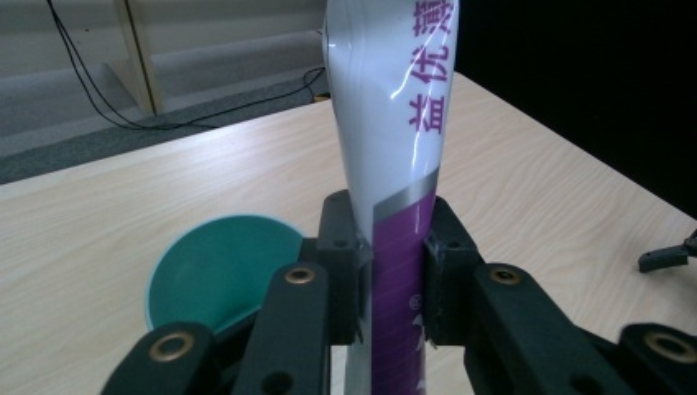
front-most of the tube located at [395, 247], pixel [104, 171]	The tube located at [395, 247].
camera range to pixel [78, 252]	28.0 cm.
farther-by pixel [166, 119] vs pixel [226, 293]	123.7 cm.
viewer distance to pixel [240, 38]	153.1 cm.
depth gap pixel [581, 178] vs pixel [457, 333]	39.0 cm.
